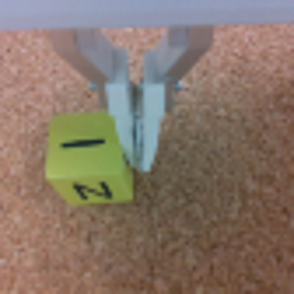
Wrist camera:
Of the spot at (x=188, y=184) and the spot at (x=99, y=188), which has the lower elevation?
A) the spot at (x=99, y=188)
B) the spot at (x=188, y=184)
B
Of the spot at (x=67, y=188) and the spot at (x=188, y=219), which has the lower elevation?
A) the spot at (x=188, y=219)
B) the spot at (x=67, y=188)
A
